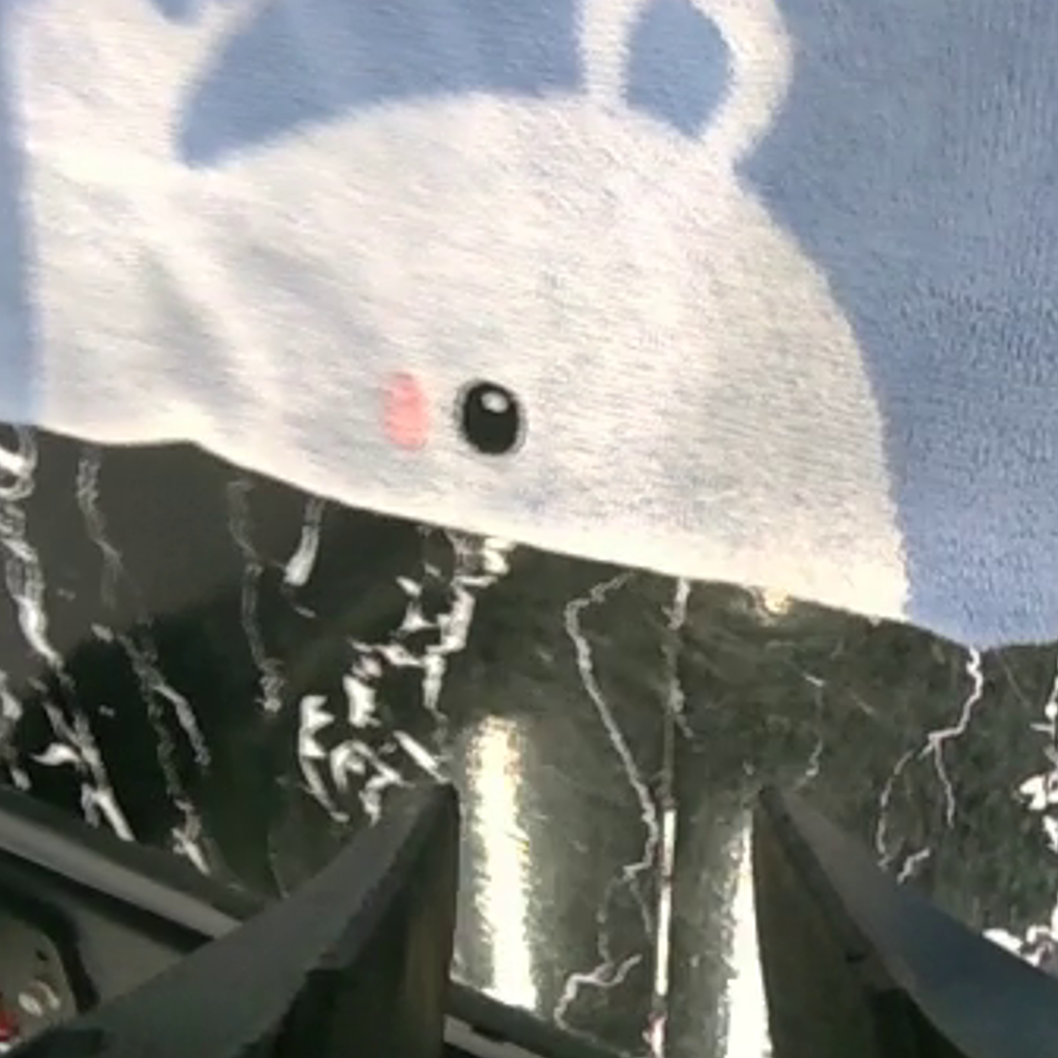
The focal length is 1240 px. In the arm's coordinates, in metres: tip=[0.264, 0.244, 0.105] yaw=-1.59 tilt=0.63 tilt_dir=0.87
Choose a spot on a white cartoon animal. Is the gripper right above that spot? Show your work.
White cartoon animal: at (502, 316)
Where the gripper would land: (829, 577)
Error right in the image ~ -0.061 m
Error up in the image ~ 0.038 m
Image right, in the arm's axes = (cos(yaw), sin(yaw)) = (cos(-1.59), sin(-1.59)) = (-0.019, -1.000)
Image up, in the arm's axes = (-sin(yaw), cos(yaw)) = (1.000, -0.019)
Move = error right * image right + error up * image up = -0.061 * (-0.019, -1.000) + 0.038 * (1.000, -0.019) = (0.039, 0.060) m
Goal = tip + move = (0.264, 0.244) + (0.039, 0.060) = (0.303, 0.304) m
Length of the move = sqrt(0.039**2 + 0.060**2) = 0.072 m
Lined up (within 0.02 m)? 0.072 >= 0.02, so no
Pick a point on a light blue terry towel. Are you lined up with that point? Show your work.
Light blue terry towel: at (691, 228)
Where the gripper would land: (829, 577)
Error right in the image ~ -0.026 m
Error up in the image ~ 0.055 m
Image right, in the arm's axes = (cos(yaw), sin(yaw)) = (cos(-1.59), sin(-1.59)) = (-0.019, -1.000)
Image up, in the arm's axes = (-sin(yaw), cos(yaw)) = (1.000, -0.019)
Move = error right * image right + error up * image up = -0.026 * (-0.019, -1.000) + 0.055 * (1.000, -0.019) = (0.055, 0.025) m
Goal = tip + move = (0.264, 0.244) + (0.055, 0.025) = (0.319, 0.269) m
Length of the move = sqrt(0.055**2 + 0.025**2) = 0.060 m
Lined up (within 0.02 m)? 0.060 >= 0.02, so no
